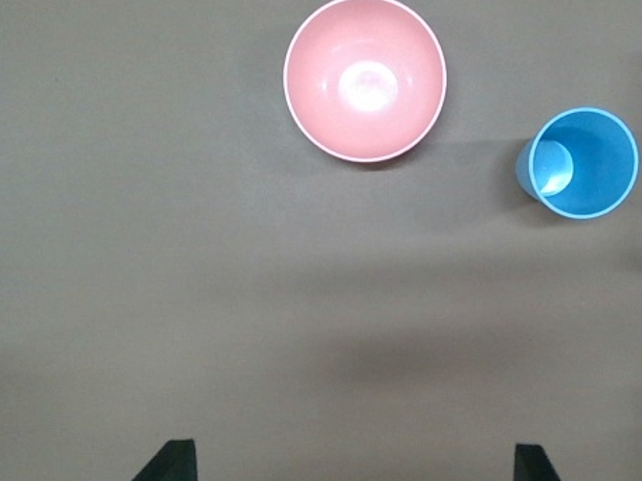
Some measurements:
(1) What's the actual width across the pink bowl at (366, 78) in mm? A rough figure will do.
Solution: Somewhere near 134 millimetres.
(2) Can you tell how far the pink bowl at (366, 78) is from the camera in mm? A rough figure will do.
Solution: Around 486 millimetres.
